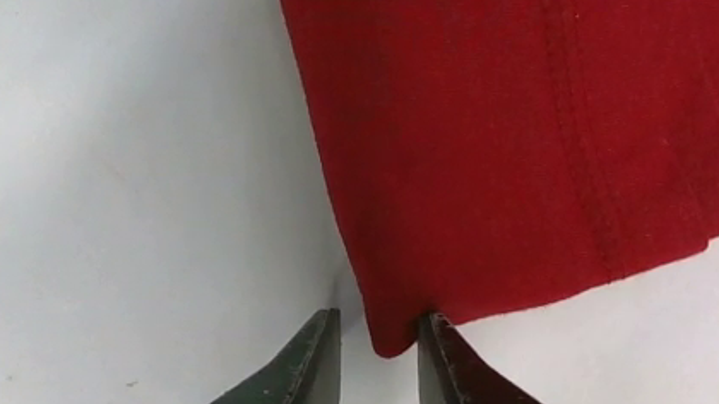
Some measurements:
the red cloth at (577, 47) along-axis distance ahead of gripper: 4.8 cm
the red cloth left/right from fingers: Right: 4.5 cm
